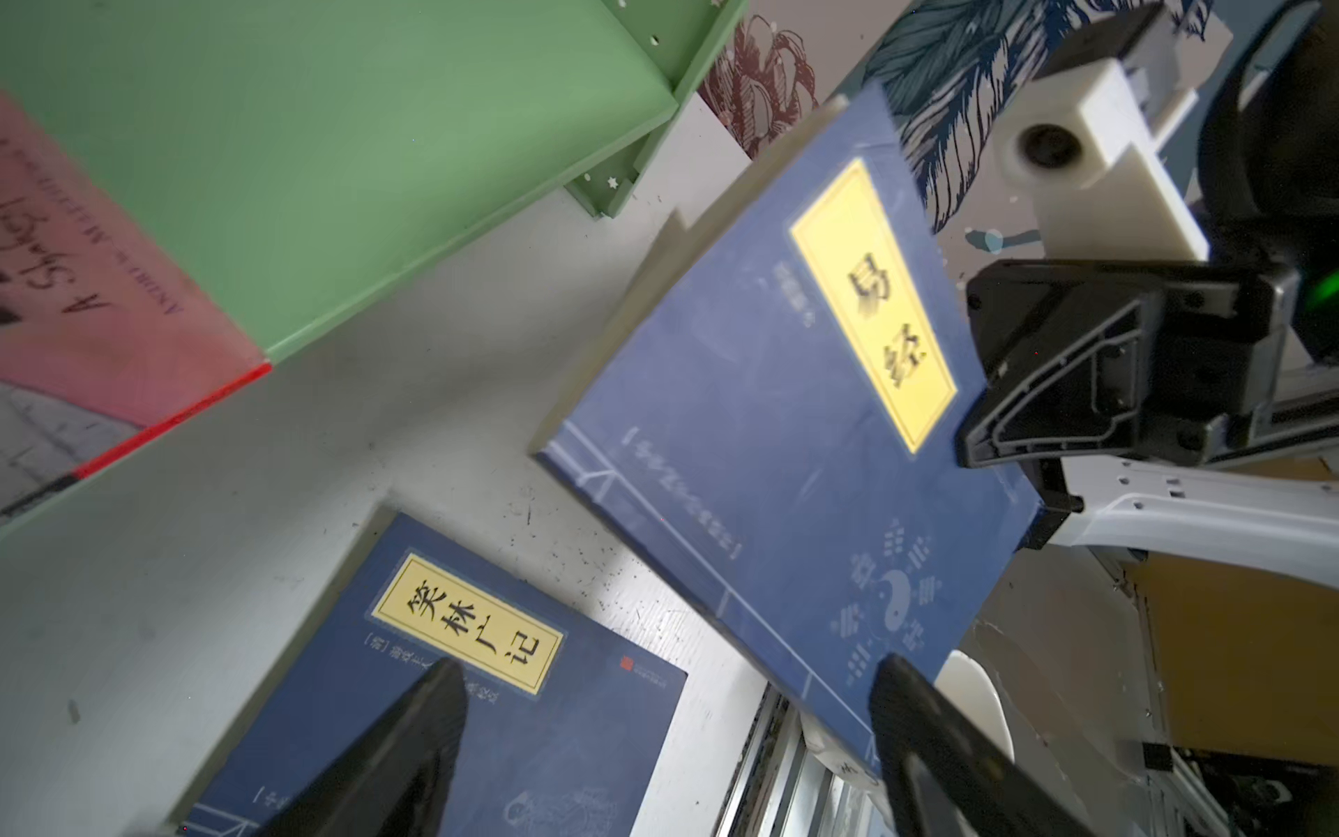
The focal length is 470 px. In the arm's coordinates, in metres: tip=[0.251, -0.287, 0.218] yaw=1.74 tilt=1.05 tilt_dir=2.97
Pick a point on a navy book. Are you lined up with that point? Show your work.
Navy book: pixel (750, 428)
Going straight down, the gripper lands at: (467, 680)
Gap right in the picture ≈ 0.025 m
Gap up in the picture ≈ 0.056 m
Picture right, in the arm's axes = (cos(yaw), sin(yaw)) = (cos(1.74), sin(1.74)) = (-0.168, 0.986)
Picture up, in the arm's axes = (-sin(yaw), cos(yaw)) = (-0.986, -0.168)
Move = gap right · picture right + gap up · picture up = 0.025 · (-0.168, 0.986) + 0.056 · (-0.986, -0.168) = (-0.059, 0.015) m
New position = tip + move = (0.251, -0.287) + (-0.059, 0.015) = (0.192, -0.272) m
Distance to move = √((-0.059)² + 0.015²) = 0.061 m
Lined up (within 0.02 m)? 0.061 ≥ 0.02, so no
